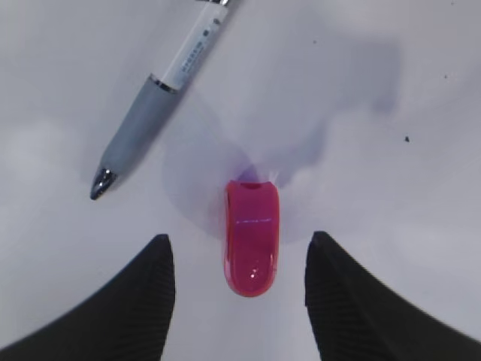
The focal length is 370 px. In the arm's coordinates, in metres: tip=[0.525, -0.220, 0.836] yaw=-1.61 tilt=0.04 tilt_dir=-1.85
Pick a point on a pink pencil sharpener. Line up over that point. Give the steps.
Pink pencil sharpener: pixel (252, 236)
Going straight down, the gripper lands at: (236, 225)
Gap right in the picture ≈ 0.005 m
Gap up in the picture ≈ -0.004 m
Picture right, in the arm's axes = (cos(yaw), sin(yaw)) = (cos(-1.61), sin(-1.61)) = (-0.039, -0.999)
Picture up, in the arm's axes = (-sin(yaw), cos(yaw)) = (0.999, -0.039)
Move = gap right × picture right + gap up × picture up = 0.005 × (-0.039, -0.999) + (-0.004) × (0.999, -0.039) = (-0.004, -0.005) m
Goal = tip + move = (0.525, -0.220) + (-0.004, -0.005) = (0.521, -0.225) m
Length of the move = √((-0.004)² + (-0.005)²) = 0.006 m
Already lined up (within 0.02 m)? 0.006 < 0.02, so yes
